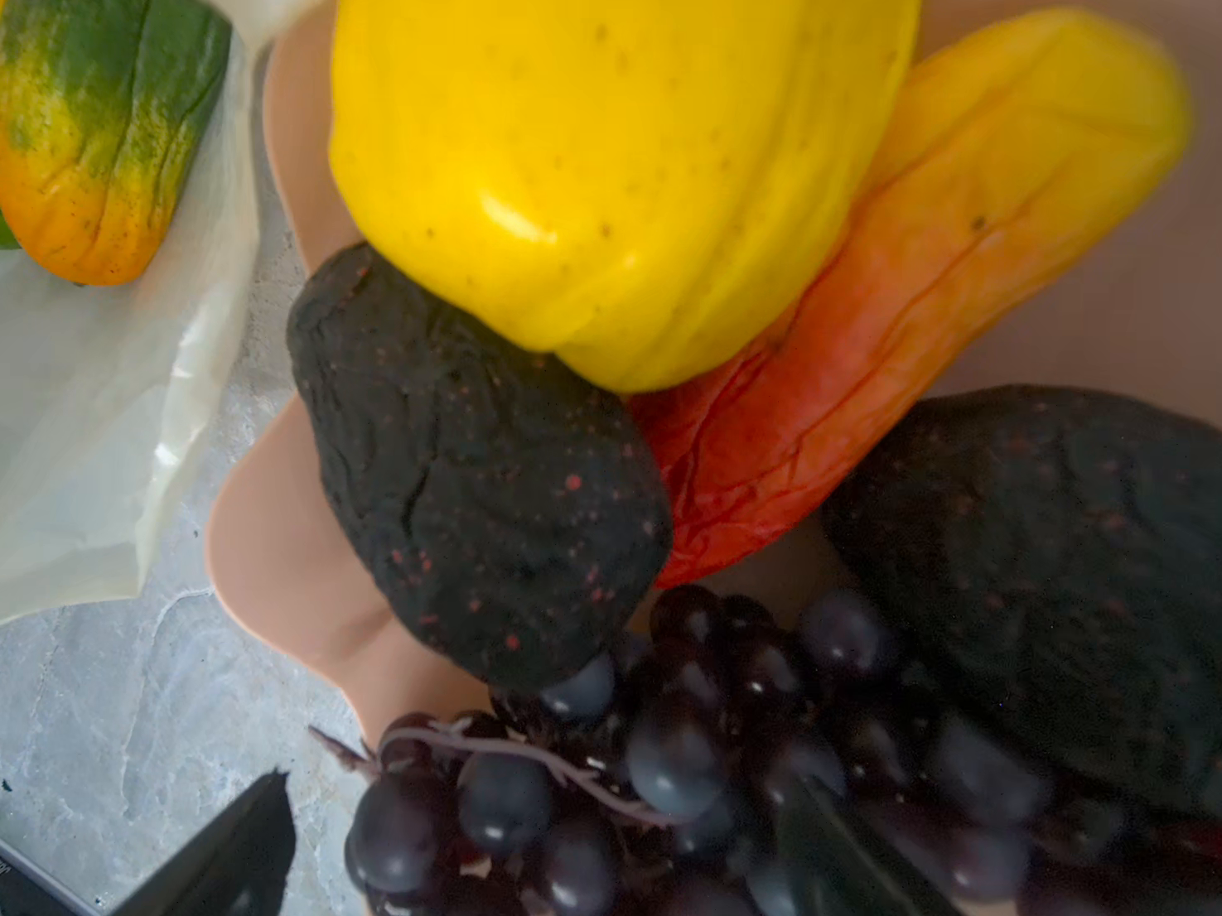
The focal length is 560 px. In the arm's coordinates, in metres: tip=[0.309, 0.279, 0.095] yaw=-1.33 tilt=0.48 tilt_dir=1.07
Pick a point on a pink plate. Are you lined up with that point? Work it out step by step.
Pink plate: pixel (292, 543)
Where the gripper would land: (550, 772)
Error right in the image ~ -0.071 m
Error up in the image ~ 0.032 m
Image right, in the arm's axes = (cos(yaw), sin(yaw)) = (cos(-1.33), sin(-1.33)) = (0.238, -0.971)
Image up, in the arm's axes = (-sin(yaw), cos(yaw)) = (0.971, 0.238)
Move = error right * image right + error up * image up = -0.071 * (0.238, -0.971) + 0.032 * (0.971, 0.238) = (0.014, 0.077) m
Goal = tip + move = (0.309, 0.279) + (0.014, 0.077) = (0.323, 0.356) m
Distance to move = sqrt(0.014**2 + 0.077**2) = 0.078 m
Lined up (within 0.02 m)? 0.078 >= 0.02, so no
